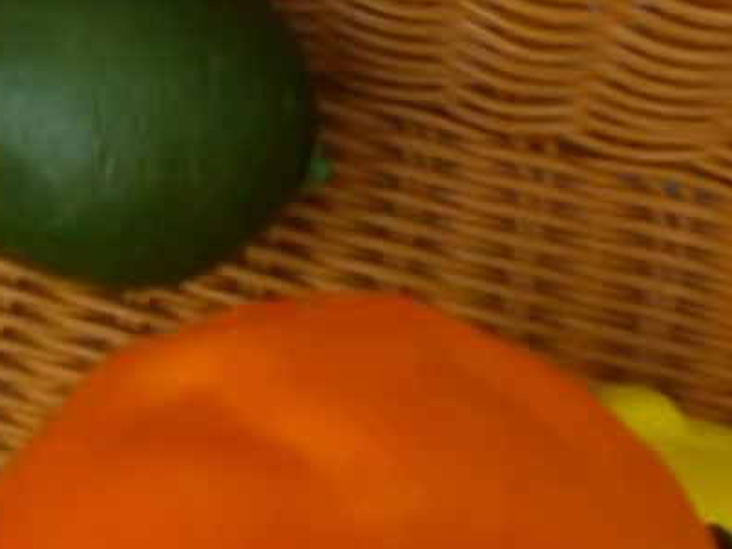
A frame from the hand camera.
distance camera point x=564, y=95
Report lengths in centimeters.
22.3

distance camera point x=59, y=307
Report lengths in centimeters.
22.5

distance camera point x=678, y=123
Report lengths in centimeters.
22.3

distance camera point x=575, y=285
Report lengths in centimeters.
22.8

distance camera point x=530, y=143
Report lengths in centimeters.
23.1

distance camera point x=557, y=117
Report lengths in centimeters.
22.6

